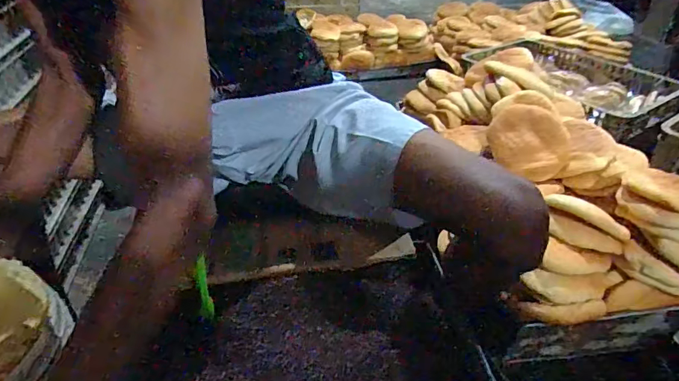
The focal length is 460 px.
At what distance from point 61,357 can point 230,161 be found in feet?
1.144

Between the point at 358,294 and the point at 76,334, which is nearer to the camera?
the point at 76,334

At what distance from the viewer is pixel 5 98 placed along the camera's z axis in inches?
31.99

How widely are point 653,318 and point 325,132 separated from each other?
2.048 ft

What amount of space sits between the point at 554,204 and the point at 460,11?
1754 mm

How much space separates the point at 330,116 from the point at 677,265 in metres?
0.597

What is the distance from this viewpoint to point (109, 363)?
1.660 feet

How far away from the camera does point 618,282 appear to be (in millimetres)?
766

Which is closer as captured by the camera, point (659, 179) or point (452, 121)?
point (659, 179)

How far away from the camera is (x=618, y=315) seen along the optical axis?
77.1 centimetres

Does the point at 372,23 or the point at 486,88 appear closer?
the point at 486,88

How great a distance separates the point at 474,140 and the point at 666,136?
0.646 meters

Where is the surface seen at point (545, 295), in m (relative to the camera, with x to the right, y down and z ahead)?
(0.318, 0.163, 0.716)

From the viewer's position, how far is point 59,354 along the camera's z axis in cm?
46.3

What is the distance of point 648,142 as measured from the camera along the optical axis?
4.176ft

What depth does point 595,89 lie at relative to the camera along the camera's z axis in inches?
58.74

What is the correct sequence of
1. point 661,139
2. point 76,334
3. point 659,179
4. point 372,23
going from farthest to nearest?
point 372,23 → point 661,139 → point 659,179 → point 76,334

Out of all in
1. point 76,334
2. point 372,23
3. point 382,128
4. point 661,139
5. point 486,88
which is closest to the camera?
point 76,334

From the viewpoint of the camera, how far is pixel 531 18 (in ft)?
7.293

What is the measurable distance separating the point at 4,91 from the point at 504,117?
3.011 feet

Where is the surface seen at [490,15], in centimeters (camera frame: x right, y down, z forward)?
(70.3, -81.5, 216.6)

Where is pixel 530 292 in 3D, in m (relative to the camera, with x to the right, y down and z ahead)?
(0.297, 0.159, 0.722)

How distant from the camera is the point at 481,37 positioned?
1994mm
